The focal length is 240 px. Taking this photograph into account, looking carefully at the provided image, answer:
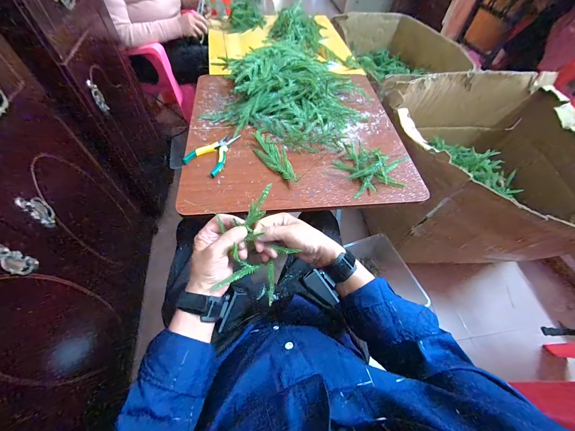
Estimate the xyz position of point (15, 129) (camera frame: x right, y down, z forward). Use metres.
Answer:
(-0.515, -0.163, 0.460)

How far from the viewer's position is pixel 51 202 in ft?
1.734

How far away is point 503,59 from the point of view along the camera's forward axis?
160.5 centimetres

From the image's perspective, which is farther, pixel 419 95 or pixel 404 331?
pixel 419 95

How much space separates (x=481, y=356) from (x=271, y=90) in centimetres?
115.8

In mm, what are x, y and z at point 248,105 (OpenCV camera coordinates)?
(-104, -295, 649)

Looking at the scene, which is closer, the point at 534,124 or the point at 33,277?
the point at 33,277

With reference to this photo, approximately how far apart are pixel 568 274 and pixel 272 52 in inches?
54.56

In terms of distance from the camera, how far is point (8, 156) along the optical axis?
1.460 feet

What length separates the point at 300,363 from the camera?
0.313 metres

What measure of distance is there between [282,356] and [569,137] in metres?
1.327

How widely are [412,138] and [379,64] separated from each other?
89.8cm

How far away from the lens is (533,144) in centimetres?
106.4

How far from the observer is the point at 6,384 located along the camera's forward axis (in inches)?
15.55

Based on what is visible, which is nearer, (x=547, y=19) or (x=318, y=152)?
(x=318, y=152)

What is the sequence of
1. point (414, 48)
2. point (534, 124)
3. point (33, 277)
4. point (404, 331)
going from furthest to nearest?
point (414, 48) → point (534, 124) → point (33, 277) → point (404, 331)

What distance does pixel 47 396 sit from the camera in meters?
0.448

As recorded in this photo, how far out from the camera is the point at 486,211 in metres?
0.658

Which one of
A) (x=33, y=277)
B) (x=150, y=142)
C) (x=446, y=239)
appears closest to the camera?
(x=33, y=277)

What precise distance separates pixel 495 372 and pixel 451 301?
256 millimetres

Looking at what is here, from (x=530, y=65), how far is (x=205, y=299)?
2254 millimetres

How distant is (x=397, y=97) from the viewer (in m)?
0.831

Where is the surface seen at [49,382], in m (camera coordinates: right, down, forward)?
(-0.450, 0.315, 0.458)
